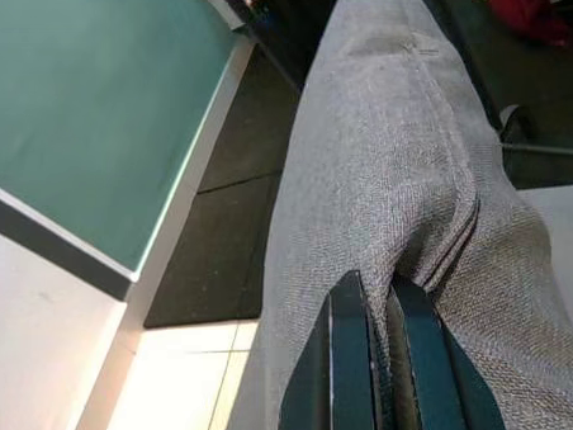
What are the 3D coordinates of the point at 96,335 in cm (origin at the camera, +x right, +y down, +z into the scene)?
(-47.7, 30.5, 134.2)

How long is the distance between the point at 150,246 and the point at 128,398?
426 mm

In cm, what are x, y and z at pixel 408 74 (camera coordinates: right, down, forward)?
(4.5, -5.2, 18.7)

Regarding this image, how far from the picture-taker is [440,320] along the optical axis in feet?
0.28

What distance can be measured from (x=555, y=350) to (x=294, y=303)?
0.07m

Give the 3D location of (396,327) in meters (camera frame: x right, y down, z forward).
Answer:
(0.019, 0.020, 0.089)

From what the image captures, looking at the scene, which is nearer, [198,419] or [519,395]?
[519,395]

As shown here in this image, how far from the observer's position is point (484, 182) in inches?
5.66

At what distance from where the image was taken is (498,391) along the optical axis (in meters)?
0.10

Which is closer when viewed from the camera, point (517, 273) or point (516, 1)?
point (517, 273)

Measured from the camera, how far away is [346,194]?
0.14m

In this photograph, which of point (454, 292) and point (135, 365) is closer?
point (454, 292)

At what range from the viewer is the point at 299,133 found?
216 mm

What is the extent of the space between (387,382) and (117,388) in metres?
1.39

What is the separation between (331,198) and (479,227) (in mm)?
44

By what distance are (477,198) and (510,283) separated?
0.02 m

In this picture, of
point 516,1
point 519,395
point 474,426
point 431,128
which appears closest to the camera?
point 474,426

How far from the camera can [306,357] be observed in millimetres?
83

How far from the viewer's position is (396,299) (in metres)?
0.09

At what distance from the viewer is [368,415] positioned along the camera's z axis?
0.232 ft

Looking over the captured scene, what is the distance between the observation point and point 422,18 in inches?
9.24

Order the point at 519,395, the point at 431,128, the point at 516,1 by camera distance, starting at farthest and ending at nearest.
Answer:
the point at 516,1 → the point at 431,128 → the point at 519,395
